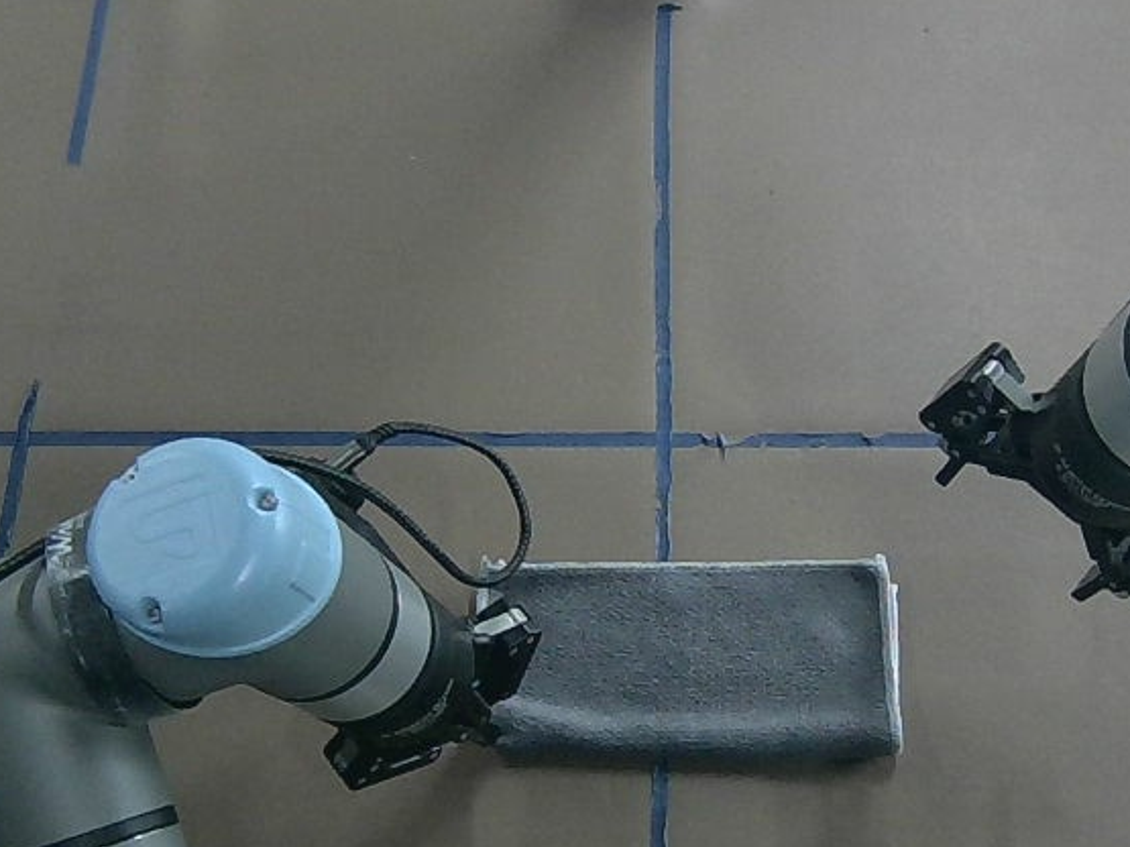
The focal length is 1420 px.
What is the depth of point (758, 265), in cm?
94.3
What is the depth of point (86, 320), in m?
0.927
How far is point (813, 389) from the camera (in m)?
0.912
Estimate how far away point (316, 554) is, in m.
0.513
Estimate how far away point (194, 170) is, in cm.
96.6
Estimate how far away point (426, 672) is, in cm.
63.7
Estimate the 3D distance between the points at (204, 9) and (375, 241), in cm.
23.9
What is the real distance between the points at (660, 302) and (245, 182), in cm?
29.7
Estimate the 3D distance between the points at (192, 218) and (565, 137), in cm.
25.6
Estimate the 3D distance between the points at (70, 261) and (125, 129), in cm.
10.7
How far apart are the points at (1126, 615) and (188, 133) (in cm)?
70.0
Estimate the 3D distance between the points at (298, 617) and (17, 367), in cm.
50.9
